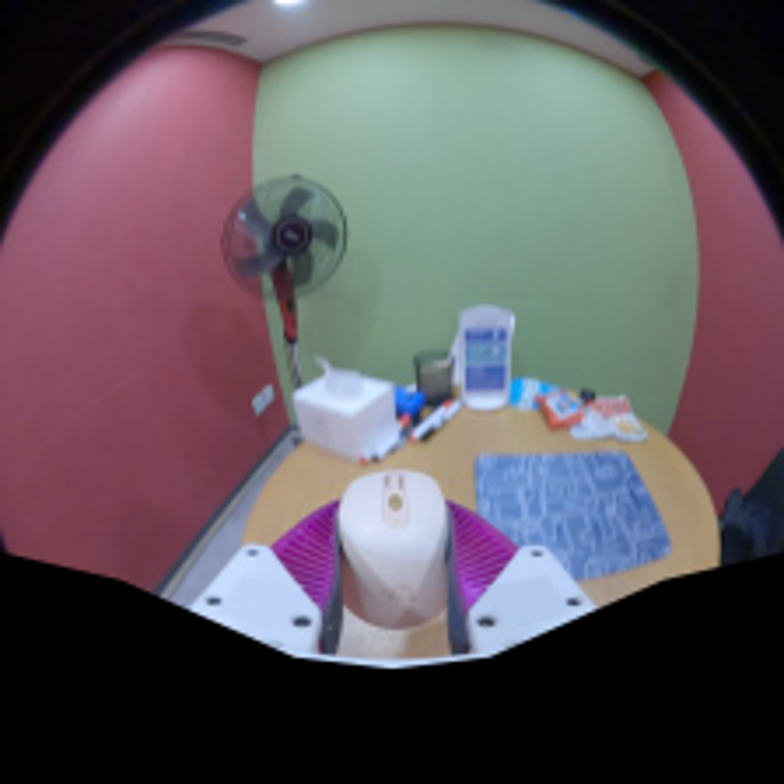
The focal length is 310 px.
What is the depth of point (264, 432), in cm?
161.8
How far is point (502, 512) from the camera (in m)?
0.37
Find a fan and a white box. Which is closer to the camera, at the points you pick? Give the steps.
Fan: pixel (288, 229), depth ~ 82.0 cm
White box: pixel (358, 425), depth ~ 47.8 cm
Depths: 47.8 < 82.0
Closer: white box
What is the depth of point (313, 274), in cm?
100.8
